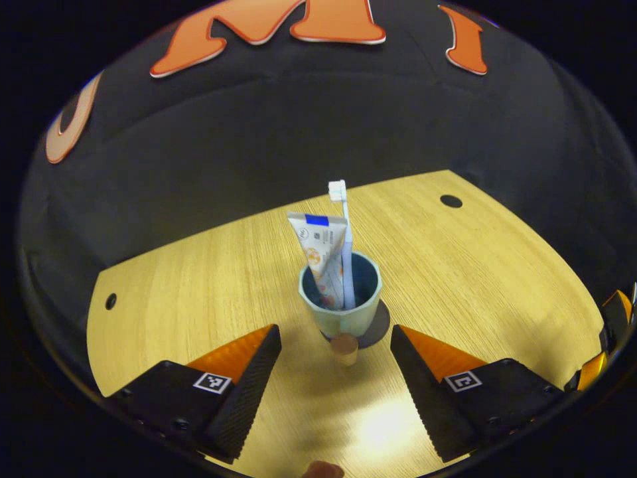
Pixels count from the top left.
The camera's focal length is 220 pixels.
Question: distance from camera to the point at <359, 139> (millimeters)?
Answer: Roughly 324 millimeters from the viewpoint.

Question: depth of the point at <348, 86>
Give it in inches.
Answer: It's about 9.2 inches away.

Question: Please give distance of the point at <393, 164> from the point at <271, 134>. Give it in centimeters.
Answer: ~24.5 centimeters

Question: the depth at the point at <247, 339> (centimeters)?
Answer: 12.0 centimeters, roughly.

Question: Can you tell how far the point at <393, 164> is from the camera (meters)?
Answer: Estimated at 0.385 meters.

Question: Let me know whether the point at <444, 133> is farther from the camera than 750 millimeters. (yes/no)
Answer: No.

